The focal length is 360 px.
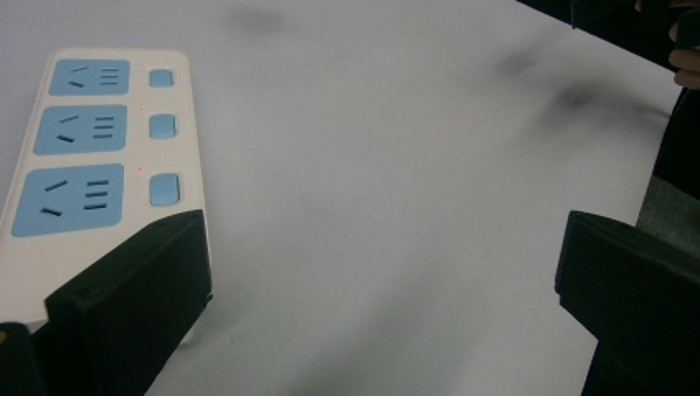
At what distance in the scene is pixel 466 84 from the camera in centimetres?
32.8

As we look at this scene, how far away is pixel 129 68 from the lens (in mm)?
201

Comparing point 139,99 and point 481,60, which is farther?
point 481,60

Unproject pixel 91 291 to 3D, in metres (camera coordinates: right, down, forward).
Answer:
(-0.041, 0.015, 0.056)

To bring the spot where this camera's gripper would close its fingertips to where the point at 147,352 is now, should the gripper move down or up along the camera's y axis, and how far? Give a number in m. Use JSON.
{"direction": "down", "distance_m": 0.021}

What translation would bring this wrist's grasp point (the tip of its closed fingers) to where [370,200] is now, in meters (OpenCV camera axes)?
(0.003, -0.006, 0.102)

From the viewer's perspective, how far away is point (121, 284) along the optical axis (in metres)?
0.060

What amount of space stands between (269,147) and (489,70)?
249 millimetres

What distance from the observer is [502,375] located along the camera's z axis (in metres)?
0.163

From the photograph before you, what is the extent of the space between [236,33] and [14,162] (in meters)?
0.188

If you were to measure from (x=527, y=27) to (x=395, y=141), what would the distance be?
0.331 m

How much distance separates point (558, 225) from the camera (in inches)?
9.20

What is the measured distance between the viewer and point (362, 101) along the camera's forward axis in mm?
278

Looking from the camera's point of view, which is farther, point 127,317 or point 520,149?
point 520,149

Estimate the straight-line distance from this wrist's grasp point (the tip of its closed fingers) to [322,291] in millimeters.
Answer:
74

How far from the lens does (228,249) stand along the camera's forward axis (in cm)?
17.6

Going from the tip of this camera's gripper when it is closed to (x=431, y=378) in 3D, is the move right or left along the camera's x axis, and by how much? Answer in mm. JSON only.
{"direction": "right", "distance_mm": 26}

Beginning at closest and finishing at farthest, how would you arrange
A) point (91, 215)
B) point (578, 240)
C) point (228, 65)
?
point (578, 240) → point (91, 215) → point (228, 65)

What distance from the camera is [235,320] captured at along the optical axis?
0.511 feet

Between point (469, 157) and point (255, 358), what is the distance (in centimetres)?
19.5

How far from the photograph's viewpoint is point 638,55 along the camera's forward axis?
1.631 ft

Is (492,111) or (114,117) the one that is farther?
(492,111)

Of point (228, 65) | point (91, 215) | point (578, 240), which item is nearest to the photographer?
point (578, 240)

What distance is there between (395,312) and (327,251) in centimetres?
4.6

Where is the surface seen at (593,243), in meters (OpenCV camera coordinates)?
(0.051, 0.009, 0.074)

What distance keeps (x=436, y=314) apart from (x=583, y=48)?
17.50 inches

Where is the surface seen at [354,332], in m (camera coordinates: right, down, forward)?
(0.002, 0.061, 0.163)
